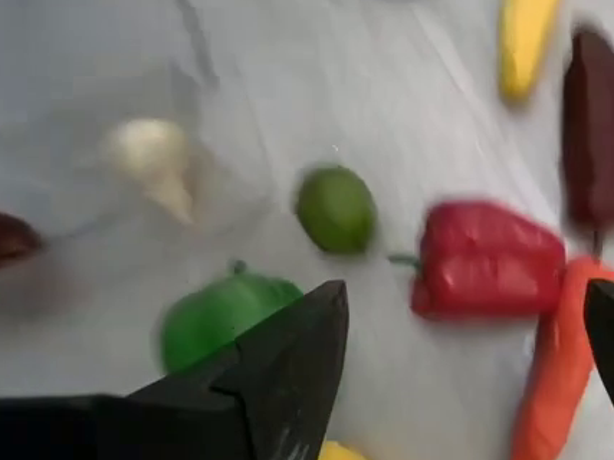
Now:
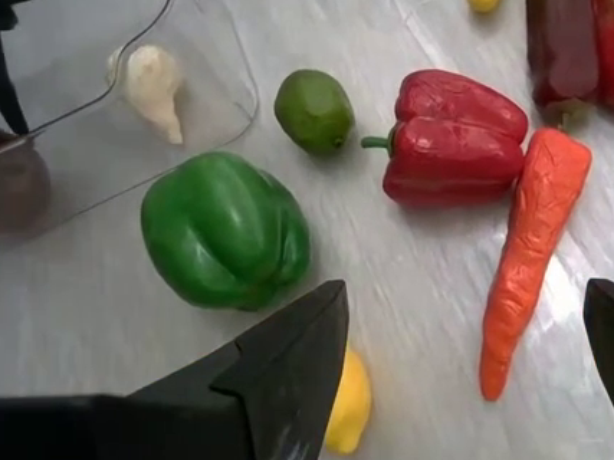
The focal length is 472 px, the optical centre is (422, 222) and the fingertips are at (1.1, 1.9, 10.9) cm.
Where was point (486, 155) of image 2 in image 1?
[520, 292]
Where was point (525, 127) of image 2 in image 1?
[561, 258]
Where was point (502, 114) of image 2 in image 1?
[538, 249]
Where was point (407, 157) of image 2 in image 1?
[440, 293]
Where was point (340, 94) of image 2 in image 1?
[365, 197]
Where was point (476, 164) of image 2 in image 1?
[509, 300]
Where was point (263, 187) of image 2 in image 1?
[275, 297]
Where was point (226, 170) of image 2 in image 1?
[244, 294]
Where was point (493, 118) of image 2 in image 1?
[528, 254]
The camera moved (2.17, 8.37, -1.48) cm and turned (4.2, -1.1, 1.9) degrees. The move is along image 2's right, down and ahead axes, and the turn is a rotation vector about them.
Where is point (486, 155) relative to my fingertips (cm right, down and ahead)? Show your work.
Same point in image 1: (520, 292)
Lens distortion: small
Without the rotation = (520, 292) rotated by (-4.2, 1.1, -1.9) degrees = (534, 325)
Shift in y = 325 - 155 = 170 px
Pixels from centre = 325 - 222 = 103 px
Depth = (focal length · move down - pixels from centre · move ahead) / shift = (472 · 8.37 - 103 · (-1.48)) / 170 = (3950.64 - (-152.44)) / 170 = 4103.08 / 170 = 24.1 cm
Right of the camera = (x - centre x) · depth / focal length = (486 - 422) · 24.1 / 472 = 3.3 cm
Down from the camera = (y - centre y) · depth / focal length = (155 - 222) · 24.1 / 472 = -3.4 cm
From the fingertips = (right, down, depth) - fingertips = (3.3, -3.4, 24.1) - (1.1, 1.9, 10.9) = (2.2, -5.3, 13.2) cm
If I closed now, would that point be between the fingertips? no
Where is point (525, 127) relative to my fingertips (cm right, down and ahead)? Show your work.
Same point in image 1: (561, 258)
Lens distortion: small
Without the rotation = (561, 258) rotated by (-4.2, 1.1, -1.9) degrees = (574, 289)
Shift in y = 289 - 127 = 162 px
Pixels from centre = 289 - 222 = 67 px
Depth = (focal length · move down - pixels from centre · move ahead) / shift = (472 · 8.37 - 67 · (-1.48)) / 162 = (3950.64 - (-99.16)) / 162 = 4049.8 / 162 = 25.0 cm
Right of the camera = (x - centre x) · depth / focal length = (525 - 422) · 25.0 / 472 = 5.5 cm
Down from the camera = (y - centre y) · depth / focal length = (127 - 222) · 25.0 / 472 = -5.0 cm
From the fingertips = (right, down, depth) - fingertips = (5.5, -5.0, 25.0) - (1.1, 1.9, 10.9) = (4.4, -6.9, 14.1) cm
If I closed now, would that point be between the fingertips? no
